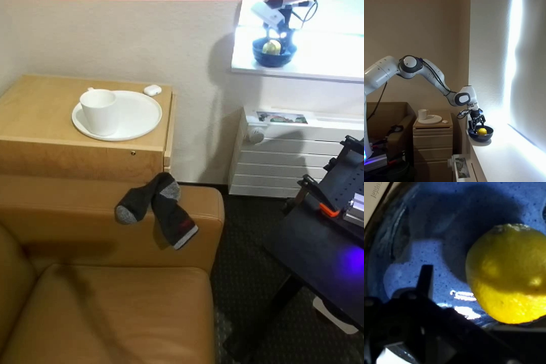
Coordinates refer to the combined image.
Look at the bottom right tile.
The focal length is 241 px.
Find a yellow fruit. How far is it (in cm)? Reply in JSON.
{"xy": [516, 273], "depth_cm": 14.8}
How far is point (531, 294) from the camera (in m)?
0.149
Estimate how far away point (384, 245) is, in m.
0.150
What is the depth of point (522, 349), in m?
0.086
